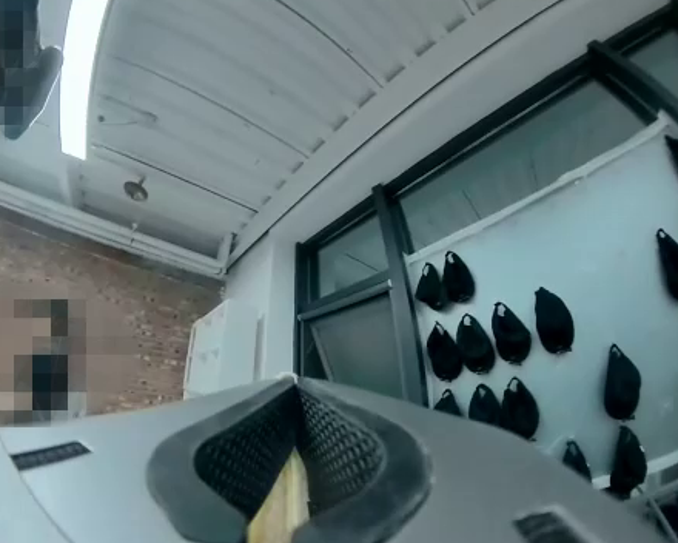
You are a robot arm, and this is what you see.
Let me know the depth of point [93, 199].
1.57 metres.

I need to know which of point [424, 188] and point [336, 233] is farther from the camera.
Point [336, 233].

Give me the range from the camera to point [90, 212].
1.69 metres.

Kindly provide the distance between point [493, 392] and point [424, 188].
1.28 metres.

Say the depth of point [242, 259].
2.50 metres.

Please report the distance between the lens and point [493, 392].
0.89 metres.

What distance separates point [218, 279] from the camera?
2.65 metres.

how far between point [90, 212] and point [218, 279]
1.79 metres.

